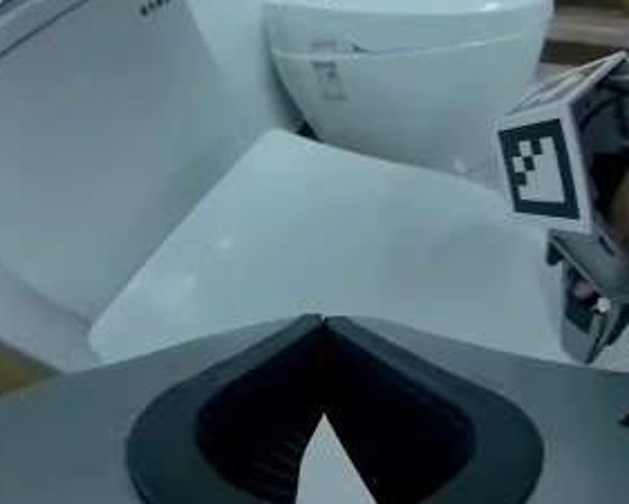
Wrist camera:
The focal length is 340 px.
Prompt: Depth reading at the tank at (36, 119)?
A: 46.3 cm
B: 24.6 cm
Response: B

Prompt: Report the point-to-point distance between the lid at (327, 234) and the point at (52, 346).
A: 17.8 cm
B: 64.4 cm
C: 33.9 cm
D: 9.4 cm
Response: B

Prompt: Depth to the point at (480, 92), please.
A: 123.4 cm
B: 59.3 cm
C: 13.7 cm
D: 28.5 cm
Response: B

Prompt: Which sits further from the lens, the point at (229, 57) or the lid at (327, 234)?
A: the lid at (327, 234)
B: the point at (229, 57)
Response: B

Prompt: camera to the point at (121, 115) distance pls
A: 31.0 cm
B: 16.6 cm
C: 8.9 cm
D: 4.8 cm
Response: A

